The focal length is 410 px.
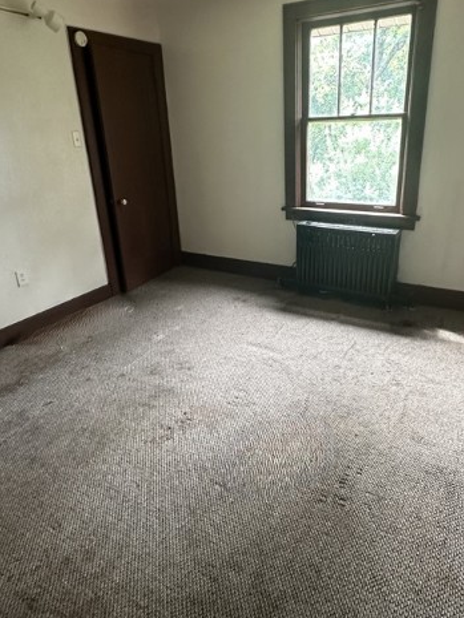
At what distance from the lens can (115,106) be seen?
3381 mm

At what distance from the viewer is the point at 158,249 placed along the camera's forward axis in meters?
4.18

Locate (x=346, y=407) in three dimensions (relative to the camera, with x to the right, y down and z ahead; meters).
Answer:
(0.62, 0.52, 2.20)

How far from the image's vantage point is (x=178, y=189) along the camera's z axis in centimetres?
419

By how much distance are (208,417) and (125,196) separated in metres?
2.34

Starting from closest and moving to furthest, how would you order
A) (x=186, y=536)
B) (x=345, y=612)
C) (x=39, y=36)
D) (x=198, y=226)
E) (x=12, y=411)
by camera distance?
(x=345, y=612) < (x=186, y=536) < (x=12, y=411) < (x=39, y=36) < (x=198, y=226)

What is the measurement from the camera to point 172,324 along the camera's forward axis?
3186 millimetres

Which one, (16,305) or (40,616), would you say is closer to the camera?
(40,616)

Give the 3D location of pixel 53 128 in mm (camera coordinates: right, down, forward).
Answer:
(-1336, -1379, 3040)

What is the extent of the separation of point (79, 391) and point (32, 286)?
3.73ft

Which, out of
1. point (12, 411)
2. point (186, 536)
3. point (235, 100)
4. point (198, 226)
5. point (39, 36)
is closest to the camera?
point (186, 536)

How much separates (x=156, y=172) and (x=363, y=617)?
367 centimetres

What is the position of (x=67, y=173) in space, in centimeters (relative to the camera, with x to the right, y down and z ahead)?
(-129, -109, 320)

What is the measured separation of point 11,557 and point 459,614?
4.98ft

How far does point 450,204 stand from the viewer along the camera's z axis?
2.91 meters

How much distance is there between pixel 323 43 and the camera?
302cm

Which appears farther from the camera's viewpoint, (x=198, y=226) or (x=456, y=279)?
(x=198, y=226)

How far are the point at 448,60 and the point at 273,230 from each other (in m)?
1.88

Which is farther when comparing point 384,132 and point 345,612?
point 384,132

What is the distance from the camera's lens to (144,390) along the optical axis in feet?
8.02

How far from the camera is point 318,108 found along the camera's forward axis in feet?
10.4

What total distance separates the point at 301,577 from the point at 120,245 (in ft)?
9.88

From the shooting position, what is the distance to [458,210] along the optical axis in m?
2.90
